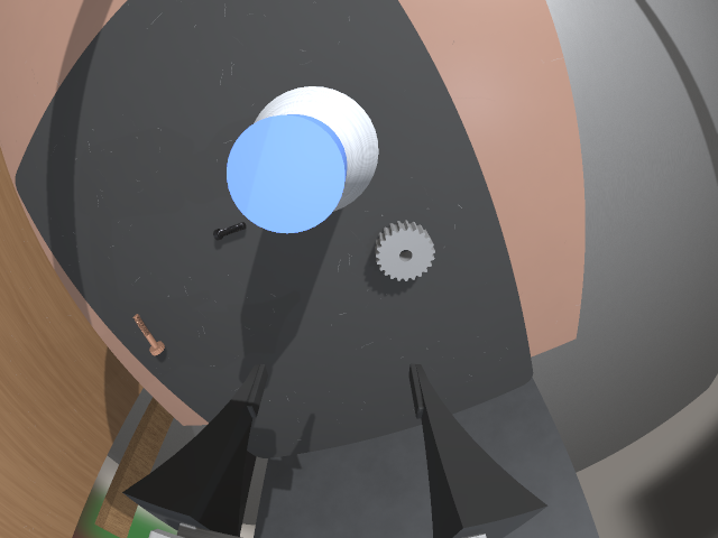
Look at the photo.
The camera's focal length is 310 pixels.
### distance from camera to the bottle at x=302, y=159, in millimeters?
Somewhere near 68 millimeters.

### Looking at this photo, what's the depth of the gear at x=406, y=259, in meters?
That's 0.23 meters.

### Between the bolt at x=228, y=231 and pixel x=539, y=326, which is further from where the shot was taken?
I think pixel x=539, y=326.

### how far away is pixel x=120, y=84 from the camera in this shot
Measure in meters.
Around 0.17 meters.

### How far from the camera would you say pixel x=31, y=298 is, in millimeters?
The depth is 328 millimeters.

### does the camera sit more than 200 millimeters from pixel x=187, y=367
Yes

